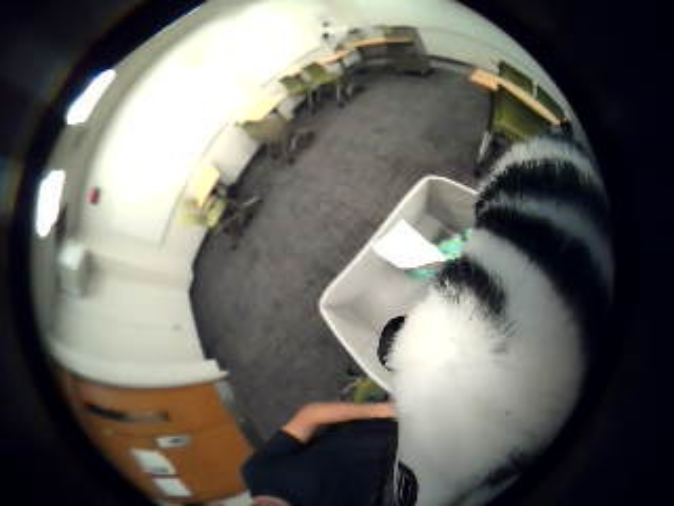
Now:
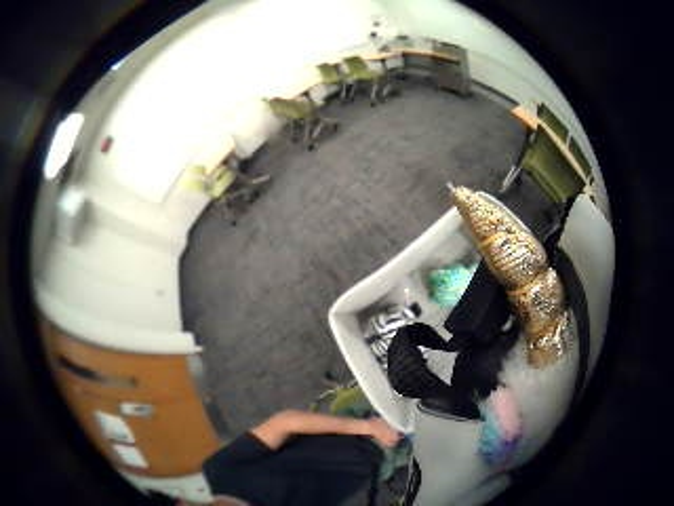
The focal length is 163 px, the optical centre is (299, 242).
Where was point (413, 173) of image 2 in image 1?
[392, 164]
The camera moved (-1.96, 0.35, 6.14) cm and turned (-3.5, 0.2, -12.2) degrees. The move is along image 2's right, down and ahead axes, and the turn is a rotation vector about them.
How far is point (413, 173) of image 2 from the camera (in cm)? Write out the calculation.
Match in image 1: (392, 164)
Lens distortion: too large to triangulate
Estimated depth ≈ 114.3 cm
